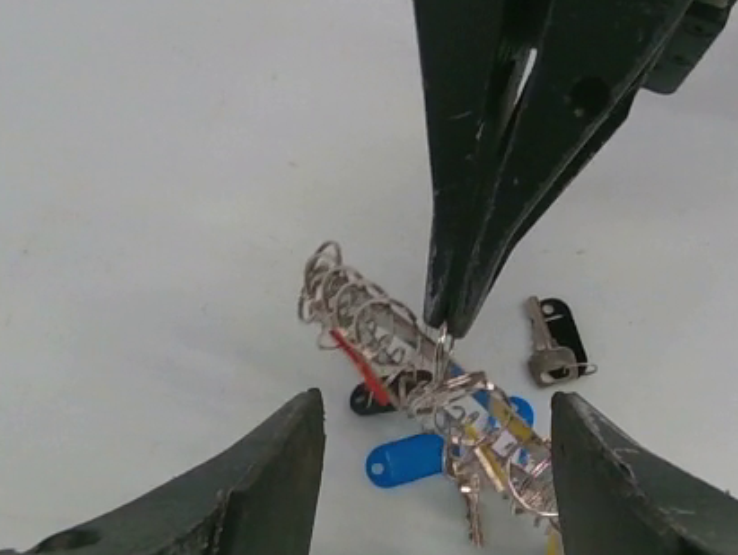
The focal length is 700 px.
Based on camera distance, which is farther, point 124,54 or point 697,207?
point 124,54

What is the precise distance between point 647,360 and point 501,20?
274 mm

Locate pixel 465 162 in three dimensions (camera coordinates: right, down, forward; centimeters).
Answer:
(2.1, -2.5, 15.3)

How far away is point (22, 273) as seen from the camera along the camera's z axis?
45.7 centimetres

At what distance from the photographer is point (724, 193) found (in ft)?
1.302

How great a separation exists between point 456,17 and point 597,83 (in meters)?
0.029

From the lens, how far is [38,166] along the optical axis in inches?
19.64

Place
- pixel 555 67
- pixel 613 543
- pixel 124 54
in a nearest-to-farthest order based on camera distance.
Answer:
1. pixel 613 543
2. pixel 555 67
3. pixel 124 54

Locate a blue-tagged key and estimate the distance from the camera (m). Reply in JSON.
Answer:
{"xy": [401, 464], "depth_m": 0.347}

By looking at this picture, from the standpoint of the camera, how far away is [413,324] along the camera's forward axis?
218mm

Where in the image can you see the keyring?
(401,345)

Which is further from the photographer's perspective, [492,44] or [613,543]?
[492,44]

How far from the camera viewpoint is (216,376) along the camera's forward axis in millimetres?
398

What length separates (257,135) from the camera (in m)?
0.479

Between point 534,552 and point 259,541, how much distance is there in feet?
0.851

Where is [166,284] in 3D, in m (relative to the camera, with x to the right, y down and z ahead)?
(-0.120, 0.005, 0.434)

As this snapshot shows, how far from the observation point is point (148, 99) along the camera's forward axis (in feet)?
1.681

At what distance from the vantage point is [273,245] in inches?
17.11

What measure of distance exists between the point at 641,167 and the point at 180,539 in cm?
39.9
